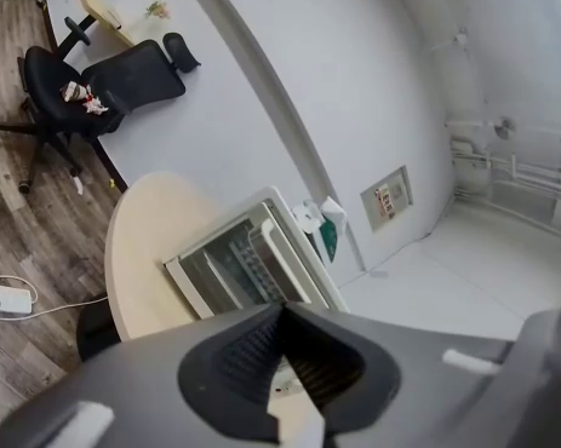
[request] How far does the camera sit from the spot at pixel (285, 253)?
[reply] ~10.5 inches.
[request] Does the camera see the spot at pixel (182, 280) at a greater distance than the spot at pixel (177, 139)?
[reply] No.
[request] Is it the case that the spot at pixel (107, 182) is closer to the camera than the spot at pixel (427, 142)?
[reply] Yes.
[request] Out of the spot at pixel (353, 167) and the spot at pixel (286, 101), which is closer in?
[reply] The spot at pixel (286, 101).
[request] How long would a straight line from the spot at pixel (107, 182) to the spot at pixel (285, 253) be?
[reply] ~61.0 inches.
